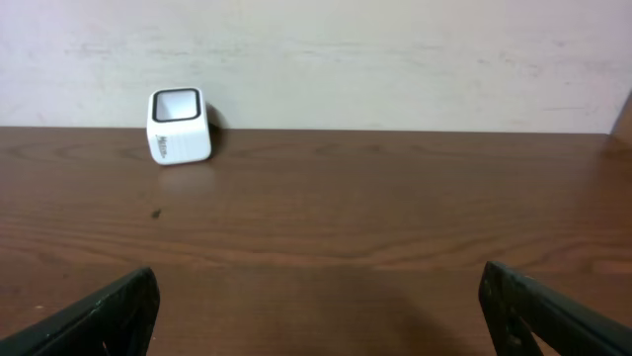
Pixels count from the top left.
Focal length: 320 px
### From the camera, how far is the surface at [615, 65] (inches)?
21.4

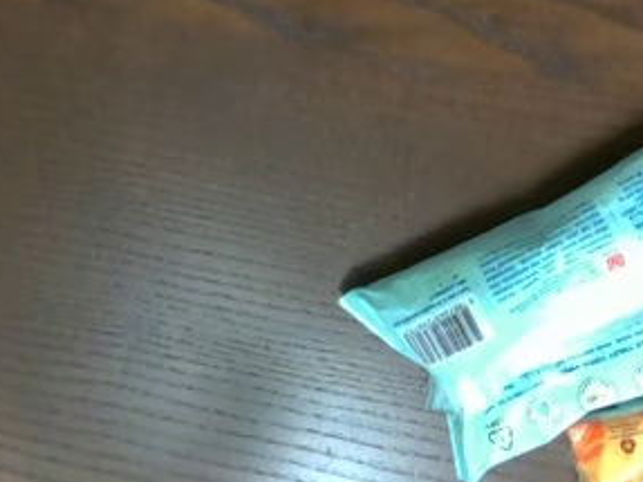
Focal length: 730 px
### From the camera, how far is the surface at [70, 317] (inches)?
10.4

